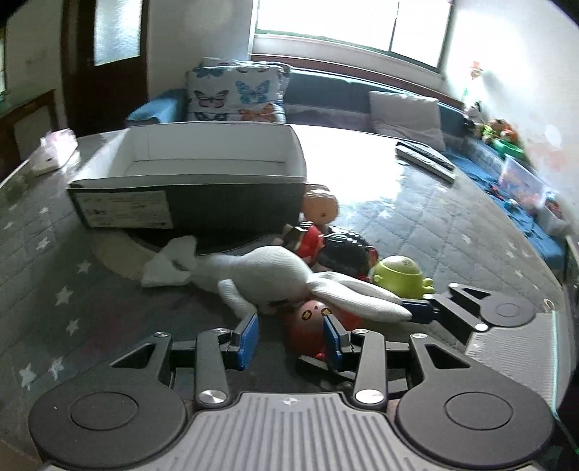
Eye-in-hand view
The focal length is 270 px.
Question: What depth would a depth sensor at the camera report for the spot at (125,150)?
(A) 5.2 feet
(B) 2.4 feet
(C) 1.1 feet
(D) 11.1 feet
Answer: C

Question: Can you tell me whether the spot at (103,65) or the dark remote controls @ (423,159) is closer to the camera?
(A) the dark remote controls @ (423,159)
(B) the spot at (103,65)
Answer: A

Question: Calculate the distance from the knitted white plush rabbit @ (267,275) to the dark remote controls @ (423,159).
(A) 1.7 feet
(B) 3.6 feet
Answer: A

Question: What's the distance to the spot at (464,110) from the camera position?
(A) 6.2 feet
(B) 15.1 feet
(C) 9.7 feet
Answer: A

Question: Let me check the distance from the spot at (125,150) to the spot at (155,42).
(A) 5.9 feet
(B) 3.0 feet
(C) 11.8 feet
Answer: A

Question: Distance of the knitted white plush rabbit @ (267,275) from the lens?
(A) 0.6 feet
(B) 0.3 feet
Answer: A

